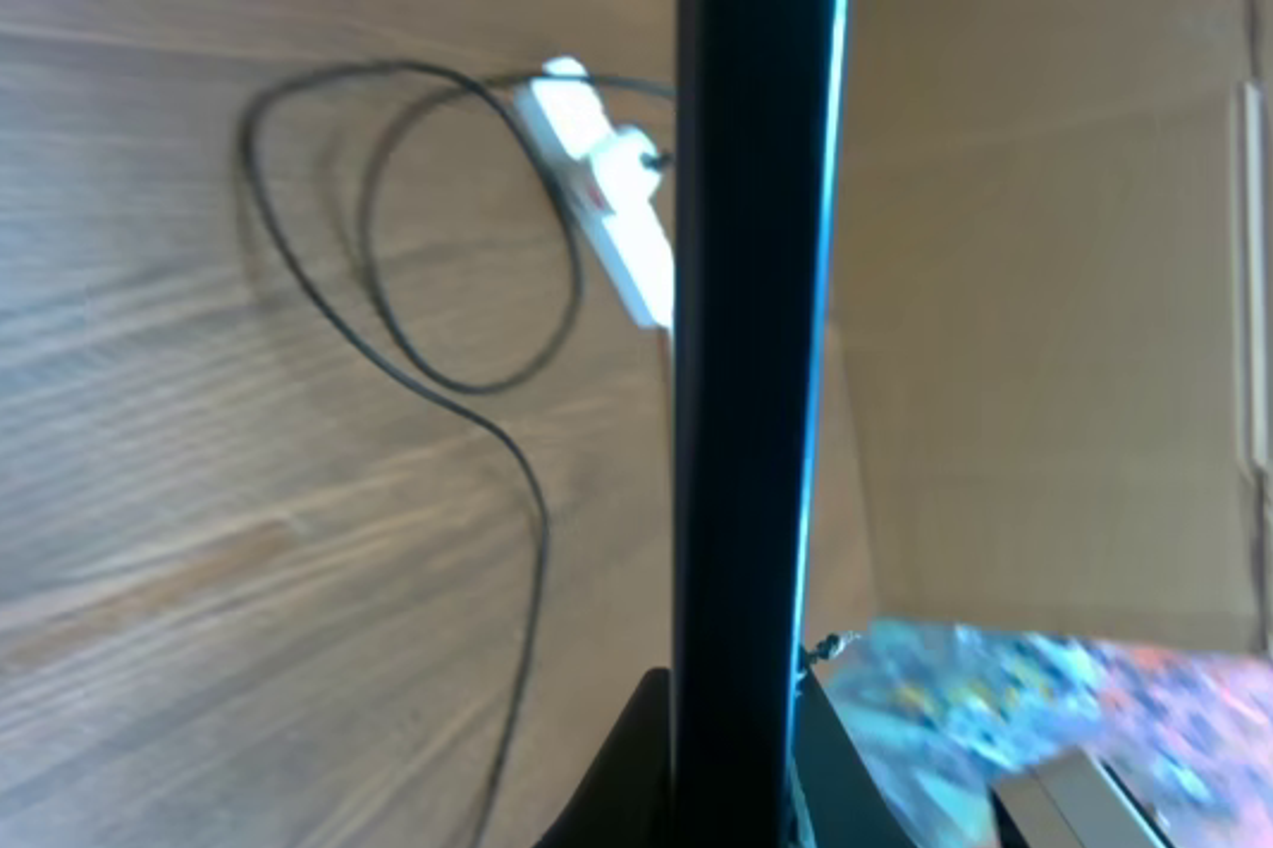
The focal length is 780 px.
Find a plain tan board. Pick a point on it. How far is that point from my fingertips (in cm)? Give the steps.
Where the fingertips would meet: pixel (689, 705), depth ≈ 9.5 cm
Plain tan board: pixel (1037, 263), depth ≈ 87.4 cm
Forward = object depth - fingertip depth = 87.4 - 9.5 = 77.9 cm
Right of the fingertips ≈ 38.6 cm
Down from the fingertips ≈ -22.3 cm
Total distance = √(forward² + right² + down²) = √(77.9² + 38.6² + (-22.3)²) = 89.8 cm
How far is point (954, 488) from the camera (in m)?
0.983
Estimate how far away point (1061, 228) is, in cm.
85.3
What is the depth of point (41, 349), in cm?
31.2
